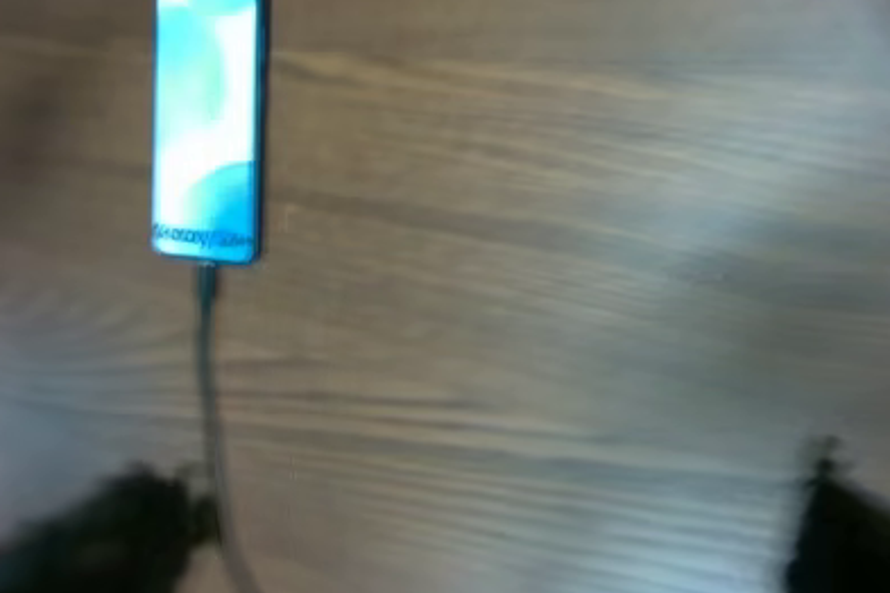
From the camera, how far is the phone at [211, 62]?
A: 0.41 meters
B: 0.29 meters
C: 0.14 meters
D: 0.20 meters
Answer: A
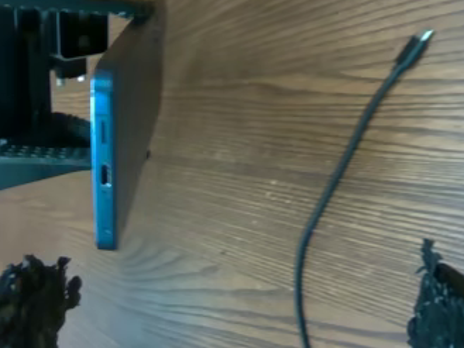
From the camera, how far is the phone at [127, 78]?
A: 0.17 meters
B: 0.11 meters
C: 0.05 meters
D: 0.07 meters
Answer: A
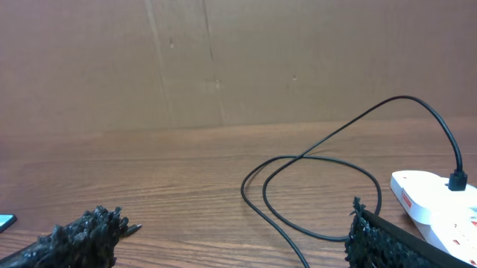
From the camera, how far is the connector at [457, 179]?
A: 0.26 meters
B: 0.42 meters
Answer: A
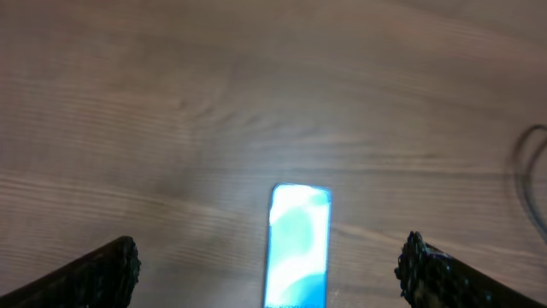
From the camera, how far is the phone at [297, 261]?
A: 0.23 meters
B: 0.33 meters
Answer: B
